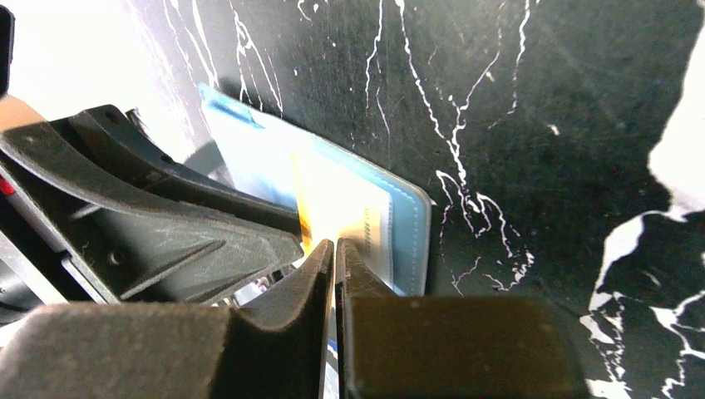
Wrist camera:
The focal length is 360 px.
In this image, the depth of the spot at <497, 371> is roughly 0.029 m.
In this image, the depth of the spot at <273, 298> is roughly 0.082 m.
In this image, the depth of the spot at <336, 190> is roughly 0.144 m.
